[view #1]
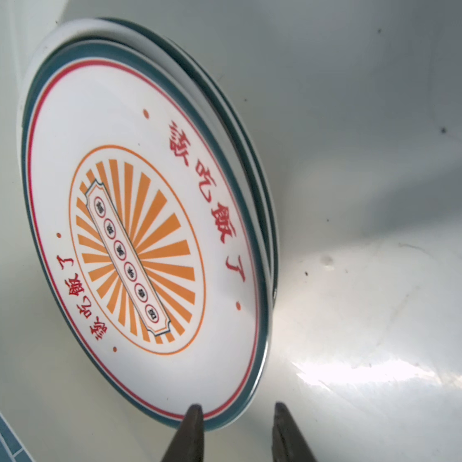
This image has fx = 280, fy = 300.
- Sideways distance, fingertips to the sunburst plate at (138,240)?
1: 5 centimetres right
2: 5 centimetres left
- 2
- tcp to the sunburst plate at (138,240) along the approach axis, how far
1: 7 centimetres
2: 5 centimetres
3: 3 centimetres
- 1
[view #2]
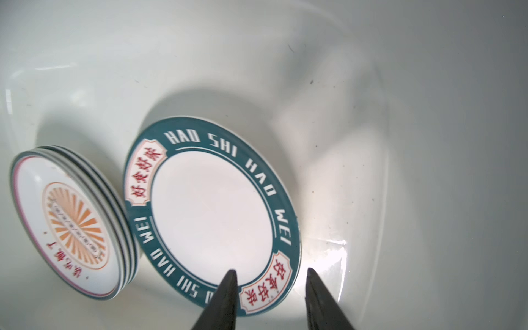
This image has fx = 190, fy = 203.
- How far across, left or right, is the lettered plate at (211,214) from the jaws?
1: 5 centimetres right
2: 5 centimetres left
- 2
